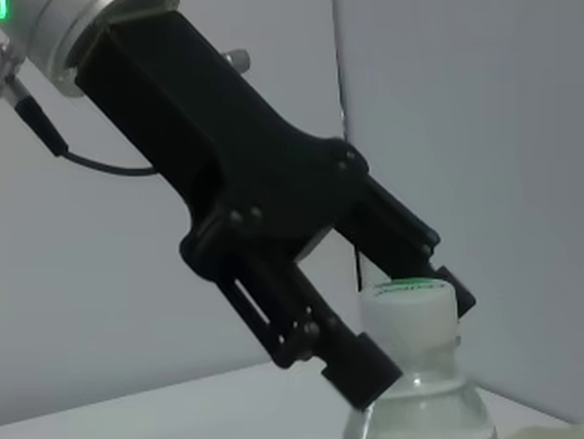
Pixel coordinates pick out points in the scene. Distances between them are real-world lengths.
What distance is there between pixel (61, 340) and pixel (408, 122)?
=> approx. 12.7 in
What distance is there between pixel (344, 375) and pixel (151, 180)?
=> approx. 21.9 in
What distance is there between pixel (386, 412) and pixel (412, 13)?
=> approx. 20.1 in
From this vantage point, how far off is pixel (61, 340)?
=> approx. 34.6 in
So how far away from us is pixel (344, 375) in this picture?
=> approx. 13.9 in
